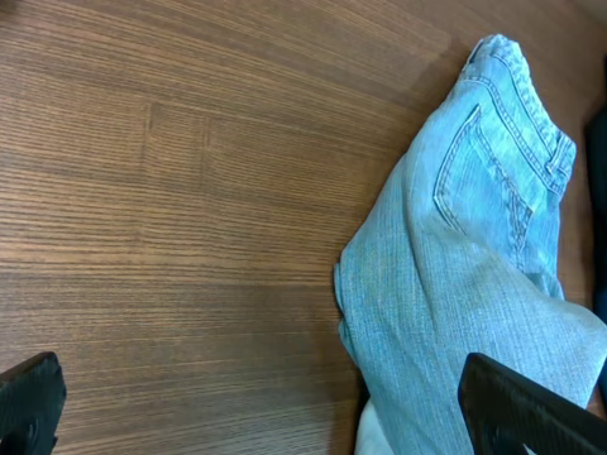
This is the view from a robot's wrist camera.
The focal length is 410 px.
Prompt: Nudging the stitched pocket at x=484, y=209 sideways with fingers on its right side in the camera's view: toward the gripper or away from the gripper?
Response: toward the gripper

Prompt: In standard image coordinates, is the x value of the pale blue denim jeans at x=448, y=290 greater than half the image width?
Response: yes

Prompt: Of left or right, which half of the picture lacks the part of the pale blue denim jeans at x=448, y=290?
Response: left

